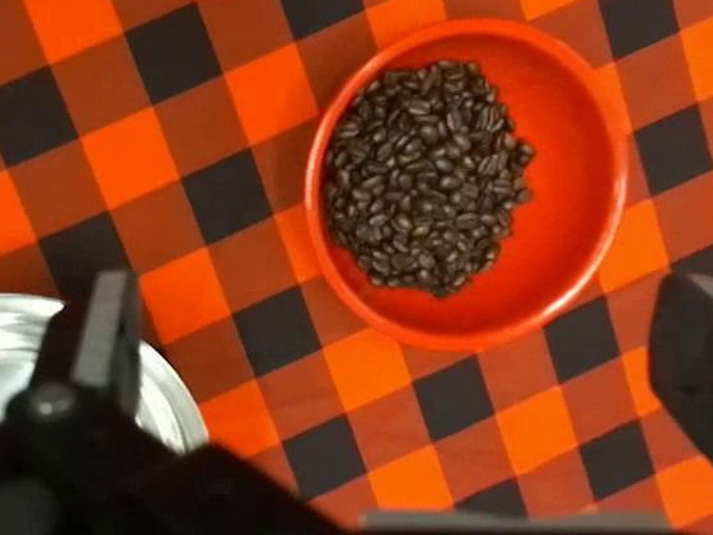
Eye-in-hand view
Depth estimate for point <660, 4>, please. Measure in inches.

The camera is 20.4 in from point <660, 4>.

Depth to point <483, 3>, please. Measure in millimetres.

I'd say 491 mm.

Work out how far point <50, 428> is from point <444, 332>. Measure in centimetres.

Straight line: 37.9 cm.

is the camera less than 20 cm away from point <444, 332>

no

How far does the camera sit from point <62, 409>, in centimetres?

11.0 cm or so.

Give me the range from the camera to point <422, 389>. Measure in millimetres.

Approximately 538 mm.

